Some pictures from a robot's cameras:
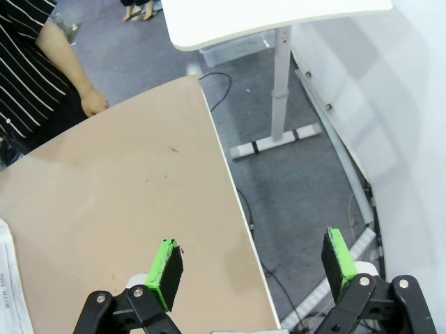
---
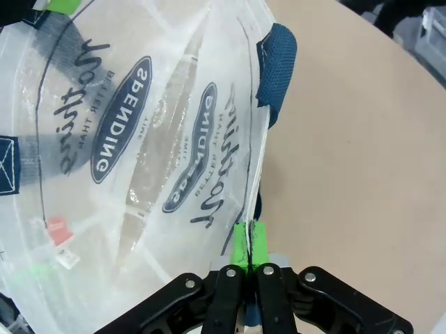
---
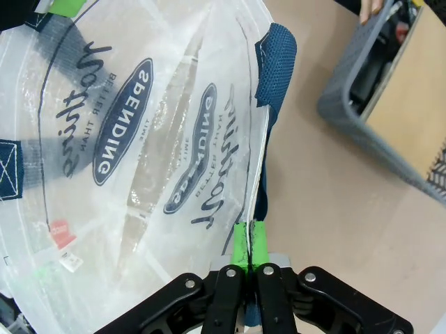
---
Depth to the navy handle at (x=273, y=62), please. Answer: 11.2cm
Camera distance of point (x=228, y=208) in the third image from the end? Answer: 37.2cm
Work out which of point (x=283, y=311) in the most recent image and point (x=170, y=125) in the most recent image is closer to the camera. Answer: point (x=283, y=311) in the most recent image
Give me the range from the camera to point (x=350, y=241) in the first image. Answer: 104.6cm
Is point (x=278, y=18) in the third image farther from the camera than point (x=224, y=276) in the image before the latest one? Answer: yes
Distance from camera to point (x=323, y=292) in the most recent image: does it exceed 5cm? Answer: yes
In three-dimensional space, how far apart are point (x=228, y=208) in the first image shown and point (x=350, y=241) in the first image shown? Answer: 93.5cm
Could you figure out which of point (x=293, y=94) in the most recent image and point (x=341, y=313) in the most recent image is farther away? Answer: point (x=293, y=94) in the most recent image
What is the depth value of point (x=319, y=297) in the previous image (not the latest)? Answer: 8.3cm
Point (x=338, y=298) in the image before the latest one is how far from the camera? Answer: 7.8cm
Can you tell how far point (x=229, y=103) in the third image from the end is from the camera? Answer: 139.6cm
